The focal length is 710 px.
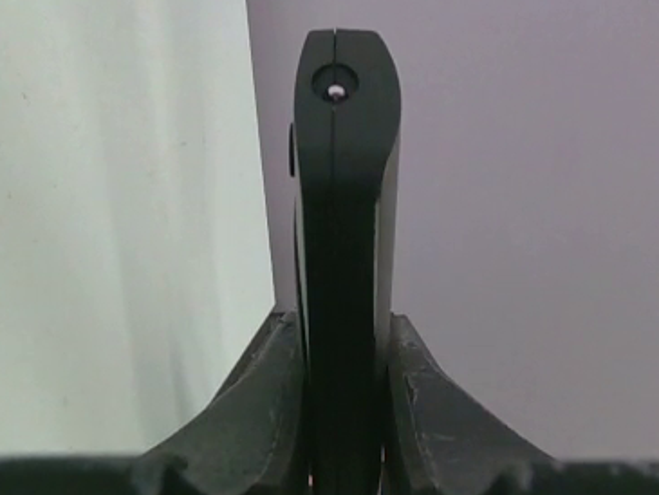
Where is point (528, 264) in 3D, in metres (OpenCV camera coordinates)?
(0.206, 0.017, 0.723)

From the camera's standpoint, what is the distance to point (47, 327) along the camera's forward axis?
0.955 feet

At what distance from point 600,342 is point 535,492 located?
2.477 feet

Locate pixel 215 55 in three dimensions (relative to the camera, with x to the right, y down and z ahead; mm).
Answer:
(-86, -146, 533)

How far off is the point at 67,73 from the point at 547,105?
49.8 cm

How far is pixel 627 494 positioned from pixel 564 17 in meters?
0.695

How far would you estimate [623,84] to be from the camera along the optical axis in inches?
26.18

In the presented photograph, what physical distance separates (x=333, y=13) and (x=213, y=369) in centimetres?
37.3

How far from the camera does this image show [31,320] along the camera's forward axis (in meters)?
0.280

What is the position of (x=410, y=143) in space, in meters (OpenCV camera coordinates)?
(0.082, -0.105, 0.707)

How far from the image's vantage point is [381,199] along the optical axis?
0.085 metres

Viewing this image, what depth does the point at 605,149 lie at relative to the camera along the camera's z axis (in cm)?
68.3

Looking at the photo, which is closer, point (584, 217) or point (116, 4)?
point (116, 4)

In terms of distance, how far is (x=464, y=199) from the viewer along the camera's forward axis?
2.346 feet

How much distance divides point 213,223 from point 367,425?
421 millimetres

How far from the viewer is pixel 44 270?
291 mm

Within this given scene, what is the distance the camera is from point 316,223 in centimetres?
8.5

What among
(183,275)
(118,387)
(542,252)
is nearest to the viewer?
(118,387)

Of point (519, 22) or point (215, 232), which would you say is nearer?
point (215, 232)

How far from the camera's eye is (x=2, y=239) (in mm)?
262

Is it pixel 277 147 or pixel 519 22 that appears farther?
pixel 277 147

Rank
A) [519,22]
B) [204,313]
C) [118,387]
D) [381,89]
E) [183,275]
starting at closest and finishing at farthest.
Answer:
[381,89] < [118,387] < [183,275] < [204,313] < [519,22]

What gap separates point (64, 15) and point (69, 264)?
11.0 cm
